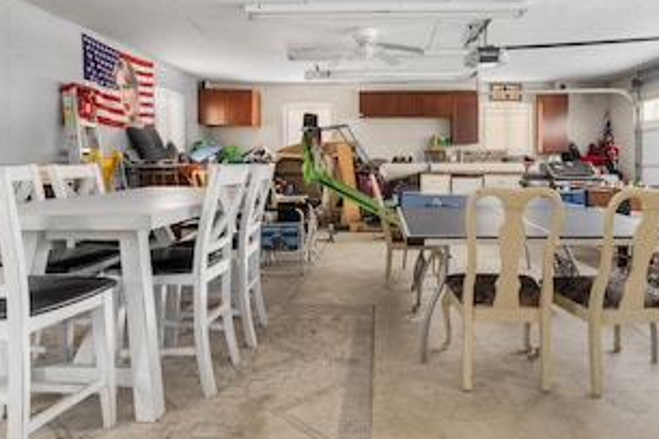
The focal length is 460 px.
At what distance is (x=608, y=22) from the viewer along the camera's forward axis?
14.7 ft

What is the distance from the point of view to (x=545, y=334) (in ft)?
7.67

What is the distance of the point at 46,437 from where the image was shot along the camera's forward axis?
2.23 m

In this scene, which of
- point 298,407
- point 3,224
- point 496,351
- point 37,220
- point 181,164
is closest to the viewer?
point 3,224

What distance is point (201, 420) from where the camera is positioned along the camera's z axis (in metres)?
2.29

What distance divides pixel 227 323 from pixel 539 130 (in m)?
7.30

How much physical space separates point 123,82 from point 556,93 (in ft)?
21.6

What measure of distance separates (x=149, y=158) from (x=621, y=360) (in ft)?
18.3

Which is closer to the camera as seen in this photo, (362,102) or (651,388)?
(651,388)

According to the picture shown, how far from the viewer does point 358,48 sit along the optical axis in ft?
17.2

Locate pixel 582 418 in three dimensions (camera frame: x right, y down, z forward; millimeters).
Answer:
(1177, 885, 2150)

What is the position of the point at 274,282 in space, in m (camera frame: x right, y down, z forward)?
(-0.47, 0.55, 4.64)

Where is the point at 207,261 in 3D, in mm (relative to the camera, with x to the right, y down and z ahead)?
(-626, 192, 2632)

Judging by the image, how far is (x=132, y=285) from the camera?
7.23 feet

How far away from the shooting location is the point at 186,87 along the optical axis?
7.99 m

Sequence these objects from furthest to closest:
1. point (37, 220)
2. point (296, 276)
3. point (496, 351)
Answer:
point (296, 276), point (496, 351), point (37, 220)

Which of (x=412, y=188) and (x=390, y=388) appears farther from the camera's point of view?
(x=412, y=188)

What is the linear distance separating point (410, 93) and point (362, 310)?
18.1ft

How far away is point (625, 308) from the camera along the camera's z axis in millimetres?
2321

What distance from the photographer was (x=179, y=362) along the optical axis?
9.74ft

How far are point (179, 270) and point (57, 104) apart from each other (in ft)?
11.2

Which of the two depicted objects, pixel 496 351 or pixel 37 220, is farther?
pixel 496 351

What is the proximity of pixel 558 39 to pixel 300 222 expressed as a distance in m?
3.85
